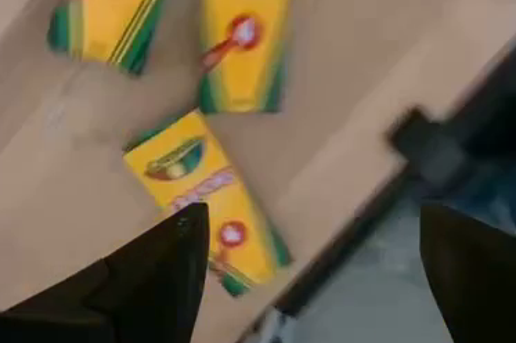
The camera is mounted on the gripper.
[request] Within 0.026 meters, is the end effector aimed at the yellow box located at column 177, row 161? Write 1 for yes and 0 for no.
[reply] 0
